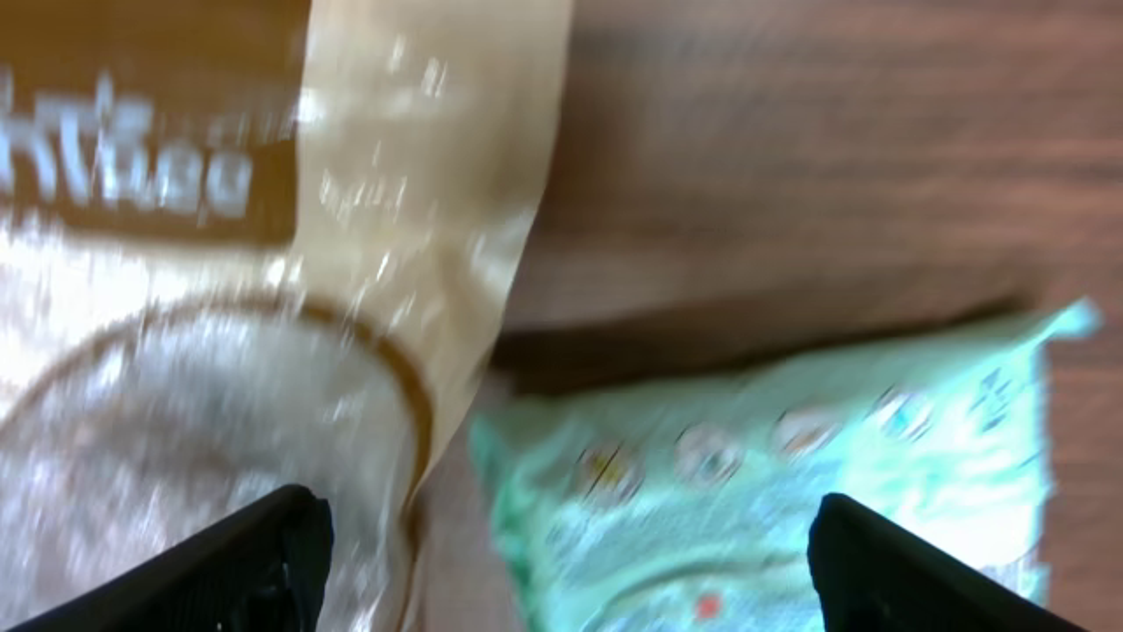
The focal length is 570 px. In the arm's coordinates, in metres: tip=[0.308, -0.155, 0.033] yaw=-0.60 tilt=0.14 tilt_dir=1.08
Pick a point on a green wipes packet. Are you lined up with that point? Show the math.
Green wipes packet: at (660, 480)
Going straight down, the gripper lands at: (560, 450)
Error right in the image ≈ 0.020 m
Error up in the image ≈ -0.007 m
Image right, in the arm's axes = (cos(yaw), sin(yaw)) = (cos(-0.60), sin(-0.60)) = (0.825, -0.565)
Image up, in the arm's axes = (-sin(yaw), cos(yaw)) = (0.565, 0.825)
Move = error right × image right + error up × image up = 0.020 × (0.825, -0.565) + (-0.007) × (0.565, 0.825) = (0.013, -0.017) m
Target = tip + move = (0.308, -0.155) + (0.013, -0.017) = (0.321, -0.172) m
Distance to move = √(0.013² + (-0.017)²) = 0.021 m
Lined up (within 0.02 m)? 0.021 ≥ 0.02, so no
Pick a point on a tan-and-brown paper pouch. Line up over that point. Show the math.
Tan-and-brown paper pouch: at (274, 155)
Going straight down, the gripper lands at: (560, 450)
Error right in the image ≈ -0.051 m
Error up in the image ≈ 0.057 m
Image right, in the arm's axes = (cos(yaw), sin(yaw)) = (cos(-0.60), sin(-0.60)) = (0.825, -0.565)
Image up, in the arm's axes = (-sin(yaw), cos(yaw)) = (0.565, 0.825)
Move = error right × image right + error up × image up = -0.051 × (0.825, -0.565) + 0.057 × (0.565, 0.825) = (-0.010, 0.076) m
Target = tip + move = (0.308, -0.155) + (-0.010, 0.076) = (0.298, -0.079) m
Distance to move = √((-0.010)² + 0.076²) = 0.077 m
Already lined up (within 0.02 m)? 0.077 ≥ 0.02, so no
